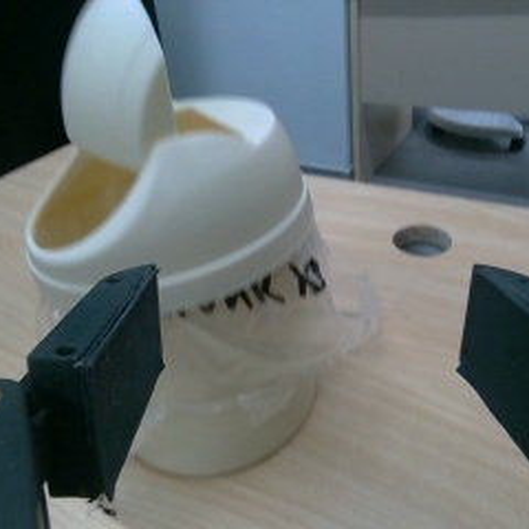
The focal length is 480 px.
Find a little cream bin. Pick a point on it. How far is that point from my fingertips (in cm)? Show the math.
Where the fingertips would meet: pixel (309, 300), depth ≈ 11.2 cm
Little cream bin: pixel (181, 274), depth ≈ 18.0 cm
Forward = object depth − fingertip depth = 18.0 − 11.2 = 6.8 cm
Right of the fingertips ≈ -4.3 cm
Down from the fingertips ≈ -0.5 cm
Total distance = √(forward² + right² + down²) = √(6.8² + (-4.3)² + (-0.5)²) = 8.1 cm
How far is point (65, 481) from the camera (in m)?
0.071
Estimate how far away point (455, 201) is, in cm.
46.2
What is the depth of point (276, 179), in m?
0.193
